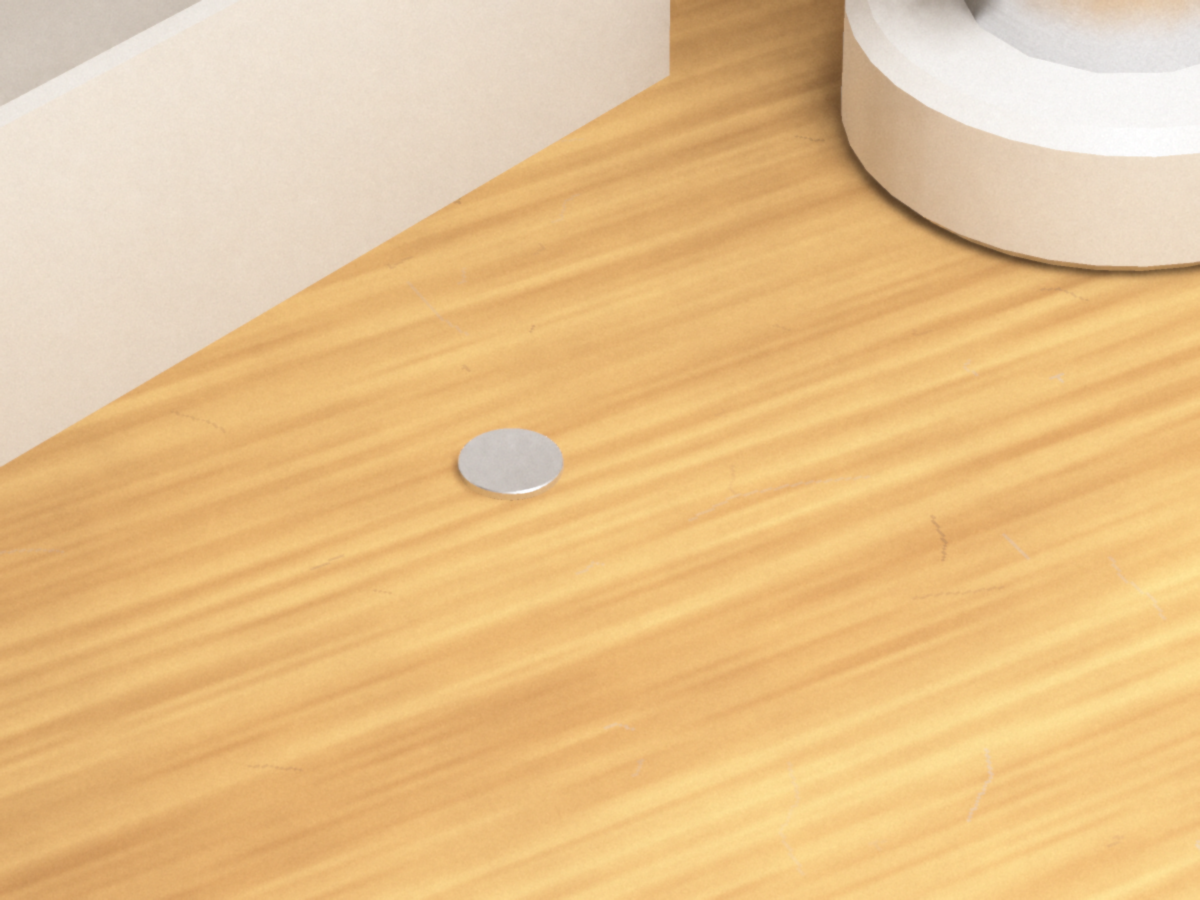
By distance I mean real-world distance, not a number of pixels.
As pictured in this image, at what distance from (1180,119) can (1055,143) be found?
0.084ft

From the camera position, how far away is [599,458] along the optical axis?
2.942 ft

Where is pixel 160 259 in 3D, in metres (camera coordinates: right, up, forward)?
(-0.086, 0.037, 0.903)

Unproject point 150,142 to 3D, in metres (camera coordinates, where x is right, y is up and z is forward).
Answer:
(-0.086, 0.059, 0.886)

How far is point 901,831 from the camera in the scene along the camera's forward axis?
81.3cm

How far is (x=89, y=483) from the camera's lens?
0.89m

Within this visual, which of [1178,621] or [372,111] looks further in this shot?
[372,111]

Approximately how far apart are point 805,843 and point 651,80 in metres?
0.24

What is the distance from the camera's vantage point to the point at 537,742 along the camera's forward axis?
0.83 m

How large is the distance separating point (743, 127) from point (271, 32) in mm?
130

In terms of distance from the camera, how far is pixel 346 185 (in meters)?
0.94

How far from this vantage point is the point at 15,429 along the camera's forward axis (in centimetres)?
89.3

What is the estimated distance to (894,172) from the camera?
0.96 metres

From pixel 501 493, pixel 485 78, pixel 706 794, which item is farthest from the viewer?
pixel 485 78

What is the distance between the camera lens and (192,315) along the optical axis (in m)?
0.92

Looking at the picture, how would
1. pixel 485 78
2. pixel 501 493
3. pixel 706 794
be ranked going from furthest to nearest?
pixel 485 78
pixel 501 493
pixel 706 794

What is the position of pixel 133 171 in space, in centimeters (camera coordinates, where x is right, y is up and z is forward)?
(-8.9, 5.3, 88.6)

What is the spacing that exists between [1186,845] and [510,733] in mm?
122

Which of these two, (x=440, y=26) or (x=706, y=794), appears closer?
(x=706, y=794)

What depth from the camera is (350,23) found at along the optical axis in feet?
3.00

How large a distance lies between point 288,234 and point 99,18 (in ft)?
0.36

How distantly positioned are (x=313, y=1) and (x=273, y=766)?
16.4 cm
